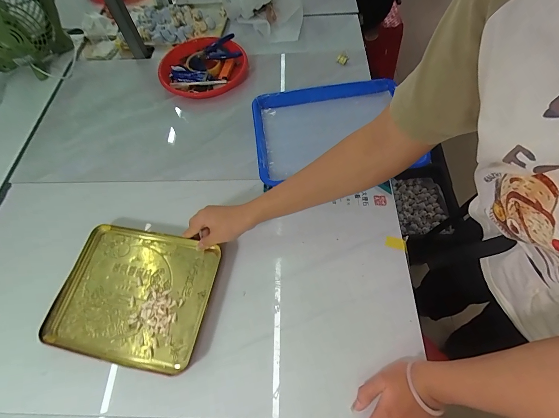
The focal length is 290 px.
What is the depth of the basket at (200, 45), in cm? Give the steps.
Edges: (158, 67), (248, 67)
True span ~ 23.1 cm
Span in the image = 248 - 158 = 90 px
Distance from the camera = focal length * true span / span in the image = 290 * 23.1 / 90 = 74.4 cm
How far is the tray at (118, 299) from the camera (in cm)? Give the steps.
Edges: (65, 281), (202, 320)
True span ~ 23.2 cm
Span in the image = sqrt((202 - 65)**2 + (320 - 281)**2) = 142 px
Distance from the camera = focal length * true span / span in the image = 290 * 23.2 / 142 = 47.4 cm
